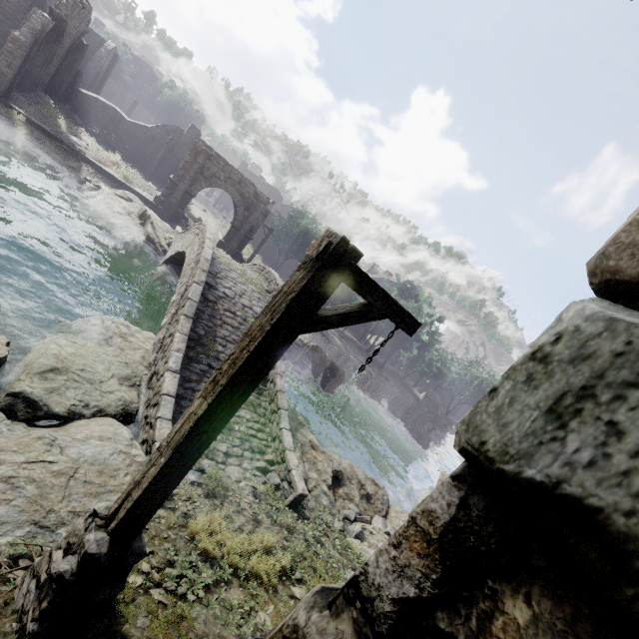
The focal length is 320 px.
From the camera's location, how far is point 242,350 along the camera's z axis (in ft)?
9.19

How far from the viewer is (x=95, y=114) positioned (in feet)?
96.5

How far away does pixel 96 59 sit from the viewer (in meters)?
31.1

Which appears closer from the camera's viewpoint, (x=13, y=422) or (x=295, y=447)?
(x=13, y=422)

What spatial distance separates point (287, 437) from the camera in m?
9.56

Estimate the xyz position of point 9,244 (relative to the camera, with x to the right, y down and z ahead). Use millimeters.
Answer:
(-11886, -2890, 12250)

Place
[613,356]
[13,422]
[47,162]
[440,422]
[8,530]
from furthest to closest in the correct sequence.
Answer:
1. [440,422]
2. [47,162]
3. [13,422]
4. [8,530]
5. [613,356]

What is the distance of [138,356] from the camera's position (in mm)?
9461

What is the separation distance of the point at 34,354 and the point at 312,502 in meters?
8.16

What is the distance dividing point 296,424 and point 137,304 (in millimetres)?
9751

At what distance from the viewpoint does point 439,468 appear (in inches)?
1310

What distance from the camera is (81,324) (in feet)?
31.7

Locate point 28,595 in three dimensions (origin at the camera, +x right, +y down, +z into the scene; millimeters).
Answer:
(-2873, 2726, 3154)

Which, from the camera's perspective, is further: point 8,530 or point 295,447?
point 295,447

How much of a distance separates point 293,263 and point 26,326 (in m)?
41.7

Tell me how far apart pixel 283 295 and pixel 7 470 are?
4.87m

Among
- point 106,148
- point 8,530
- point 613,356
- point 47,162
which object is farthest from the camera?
point 106,148

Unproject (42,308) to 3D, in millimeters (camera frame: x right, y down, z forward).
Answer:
(-8834, -366, 10188)

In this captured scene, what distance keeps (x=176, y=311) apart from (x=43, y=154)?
1757 cm

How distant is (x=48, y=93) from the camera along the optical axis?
2639cm

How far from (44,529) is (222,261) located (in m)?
10.9

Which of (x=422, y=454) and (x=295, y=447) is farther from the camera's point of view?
(x=422, y=454)

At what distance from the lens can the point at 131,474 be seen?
18.3 feet
